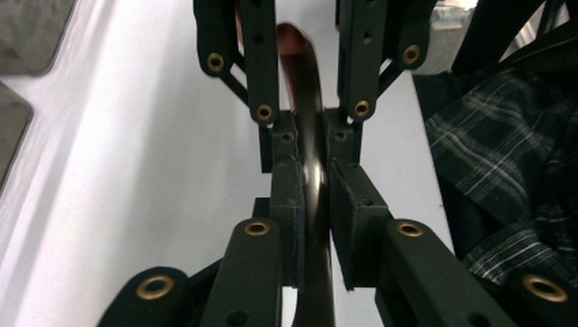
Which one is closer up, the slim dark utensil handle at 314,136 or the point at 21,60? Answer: The slim dark utensil handle at 314,136
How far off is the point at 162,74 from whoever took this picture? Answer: 0.213 m
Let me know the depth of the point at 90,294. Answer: 0.154 m
